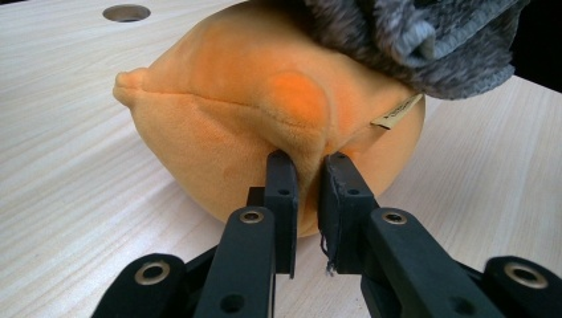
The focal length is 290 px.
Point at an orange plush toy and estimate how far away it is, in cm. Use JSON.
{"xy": [248, 92], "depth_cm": 9.3}
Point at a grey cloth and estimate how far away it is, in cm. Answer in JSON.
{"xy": [434, 43], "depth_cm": 9.8}
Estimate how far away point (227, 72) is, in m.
0.096
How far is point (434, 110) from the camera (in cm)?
26.4
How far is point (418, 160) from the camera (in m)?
0.216
